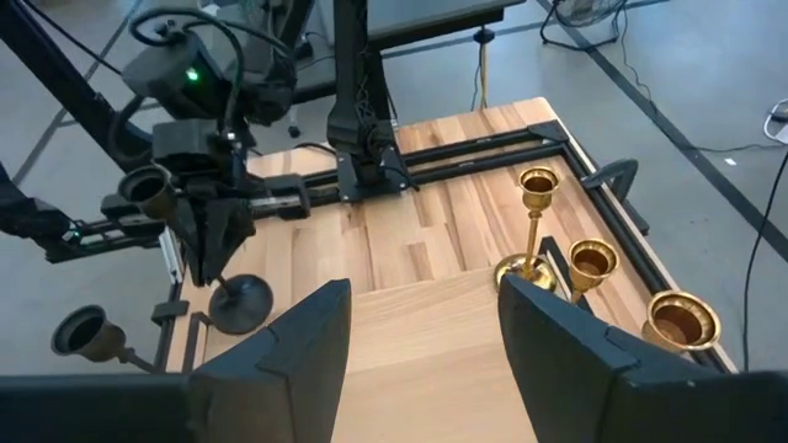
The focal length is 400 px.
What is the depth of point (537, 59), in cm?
244.3
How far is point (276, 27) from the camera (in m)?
0.456
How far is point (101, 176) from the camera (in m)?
2.368
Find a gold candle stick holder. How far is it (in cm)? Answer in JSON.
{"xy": [682, 326], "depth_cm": 21.1}
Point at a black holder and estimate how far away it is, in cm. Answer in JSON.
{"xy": [241, 300], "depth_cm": 42.1}
